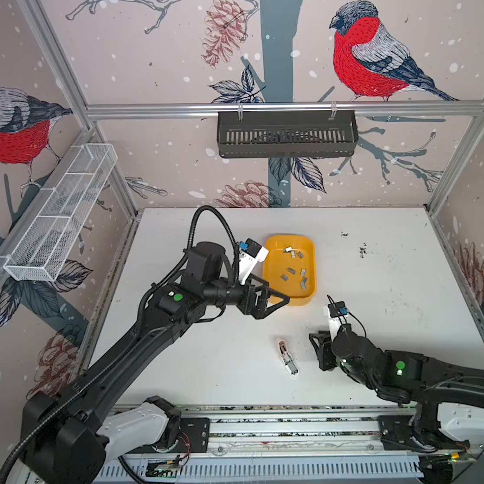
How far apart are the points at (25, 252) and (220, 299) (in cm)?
44.8
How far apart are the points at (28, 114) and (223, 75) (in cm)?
50.1
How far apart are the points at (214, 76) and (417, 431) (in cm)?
101.7
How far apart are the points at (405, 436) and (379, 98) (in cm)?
91.3
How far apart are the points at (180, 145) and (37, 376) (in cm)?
76.5
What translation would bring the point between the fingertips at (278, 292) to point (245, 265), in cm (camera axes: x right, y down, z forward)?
-7.0, -6.6, -6.2
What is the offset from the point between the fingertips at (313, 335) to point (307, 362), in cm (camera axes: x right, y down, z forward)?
-0.7, 9.5, 6.7
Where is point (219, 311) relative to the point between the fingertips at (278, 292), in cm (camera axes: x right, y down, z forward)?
-12.5, 3.0, -5.8
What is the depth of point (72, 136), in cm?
93.9
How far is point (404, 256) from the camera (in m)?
1.092
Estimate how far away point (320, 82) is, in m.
0.920
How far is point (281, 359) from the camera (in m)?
0.849
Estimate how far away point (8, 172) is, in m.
0.697
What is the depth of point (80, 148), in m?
0.902
